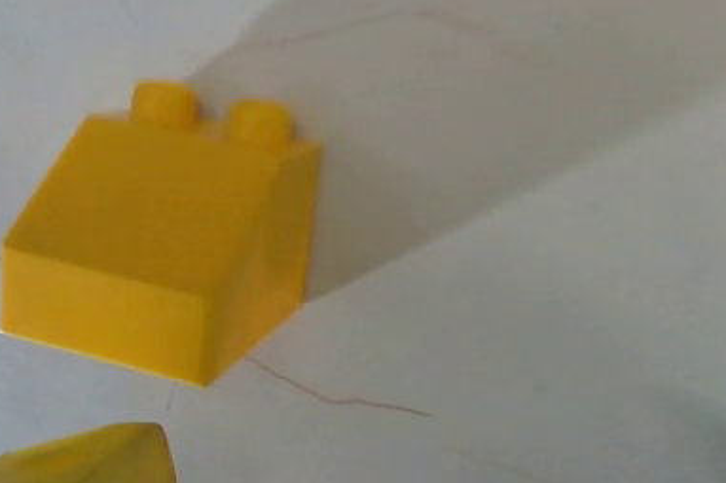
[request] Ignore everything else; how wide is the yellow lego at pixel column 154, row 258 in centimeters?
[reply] 4.0
